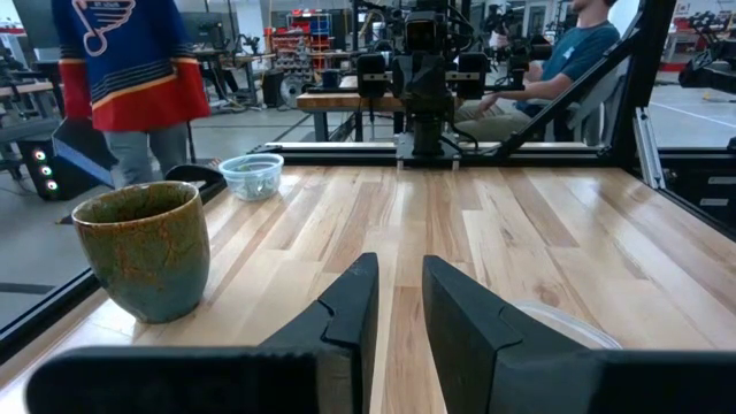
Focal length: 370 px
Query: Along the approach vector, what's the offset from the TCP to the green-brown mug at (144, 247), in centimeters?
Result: approximately 17.1 centimeters
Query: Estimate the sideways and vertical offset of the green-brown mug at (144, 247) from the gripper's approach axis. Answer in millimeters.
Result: 192 millimeters to the left and 74 millimeters down
